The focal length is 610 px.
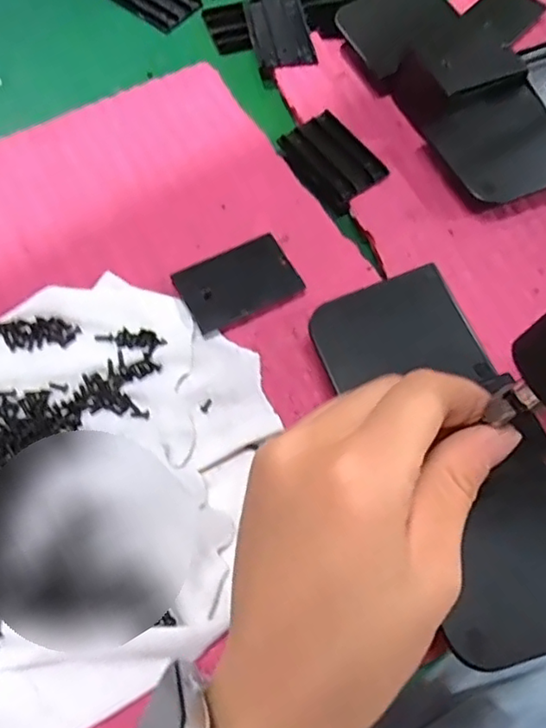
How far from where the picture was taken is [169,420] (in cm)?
26.6

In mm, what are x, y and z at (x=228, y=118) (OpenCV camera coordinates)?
(-25, -138, 344)

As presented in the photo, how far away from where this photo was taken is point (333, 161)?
330 millimetres

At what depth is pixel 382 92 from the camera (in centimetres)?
35.4

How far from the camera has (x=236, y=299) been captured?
0.291 metres

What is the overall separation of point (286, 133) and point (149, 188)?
0.082 m

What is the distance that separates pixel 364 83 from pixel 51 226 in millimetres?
197

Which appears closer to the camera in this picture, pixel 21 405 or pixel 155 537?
pixel 155 537

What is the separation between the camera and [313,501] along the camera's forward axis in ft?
0.553

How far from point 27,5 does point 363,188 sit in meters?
0.244

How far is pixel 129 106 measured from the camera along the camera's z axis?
34.2 centimetres

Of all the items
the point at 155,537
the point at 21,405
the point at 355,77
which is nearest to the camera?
the point at 155,537

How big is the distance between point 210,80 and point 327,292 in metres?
0.152

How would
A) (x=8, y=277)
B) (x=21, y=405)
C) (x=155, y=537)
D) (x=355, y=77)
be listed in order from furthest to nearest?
(x=355, y=77) > (x=8, y=277) > (x=21, y=405) > (x=155, y=537)

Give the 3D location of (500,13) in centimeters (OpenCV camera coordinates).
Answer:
(14.1, -21.7, 38.2)

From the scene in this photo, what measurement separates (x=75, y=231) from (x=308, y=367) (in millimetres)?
136

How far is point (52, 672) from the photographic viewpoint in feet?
0.741

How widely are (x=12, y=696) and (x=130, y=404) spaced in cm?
11.8

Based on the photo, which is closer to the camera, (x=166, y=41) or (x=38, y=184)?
(x=38, y=184)

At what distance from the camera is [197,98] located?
34.9 centimetres

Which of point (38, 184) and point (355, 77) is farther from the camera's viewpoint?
point (355, 77)

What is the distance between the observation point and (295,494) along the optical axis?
0.172 m

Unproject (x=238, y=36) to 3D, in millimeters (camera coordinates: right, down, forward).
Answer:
(-21, -198, 373)
